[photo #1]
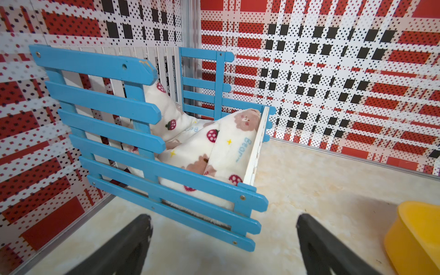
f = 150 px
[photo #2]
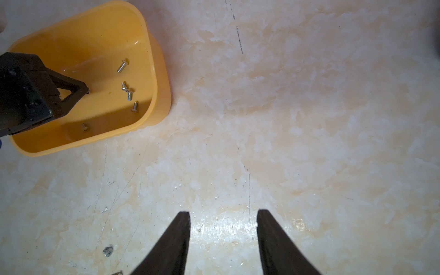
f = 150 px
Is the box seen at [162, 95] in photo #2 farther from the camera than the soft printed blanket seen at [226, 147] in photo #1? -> no
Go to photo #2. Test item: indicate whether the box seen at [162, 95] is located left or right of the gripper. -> left
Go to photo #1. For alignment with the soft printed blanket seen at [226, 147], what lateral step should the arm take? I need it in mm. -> 9 to the right
